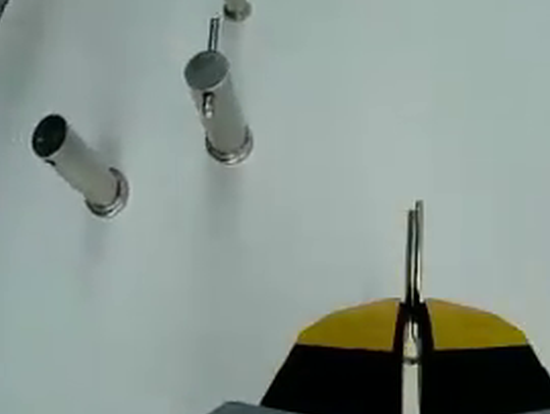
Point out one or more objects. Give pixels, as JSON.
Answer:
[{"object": "cotter pin", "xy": [414, 247]}]

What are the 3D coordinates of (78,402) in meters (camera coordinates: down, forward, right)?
(0.101, 0.186, -0.104)

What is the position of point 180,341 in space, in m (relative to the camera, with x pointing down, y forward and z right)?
(0.064, 0.195, -0.047)

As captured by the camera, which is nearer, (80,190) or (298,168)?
(80,190)

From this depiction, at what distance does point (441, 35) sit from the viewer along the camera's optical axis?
245 mm

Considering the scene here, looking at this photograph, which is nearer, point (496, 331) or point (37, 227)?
point (496, 331)

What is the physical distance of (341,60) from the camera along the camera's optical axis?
24.2cm

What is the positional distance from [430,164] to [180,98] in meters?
0.144

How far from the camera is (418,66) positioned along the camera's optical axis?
0.238m

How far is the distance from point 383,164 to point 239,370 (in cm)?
12.6

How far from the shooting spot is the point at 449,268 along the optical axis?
0.198 metres

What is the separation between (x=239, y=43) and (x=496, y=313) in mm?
208

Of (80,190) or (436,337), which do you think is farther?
(80,190)

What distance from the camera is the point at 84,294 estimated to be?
0.204m

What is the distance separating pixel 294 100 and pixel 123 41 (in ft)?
0.402

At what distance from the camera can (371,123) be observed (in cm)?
22.7

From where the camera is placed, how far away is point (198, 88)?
164 millimetres

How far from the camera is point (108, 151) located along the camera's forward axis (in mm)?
230
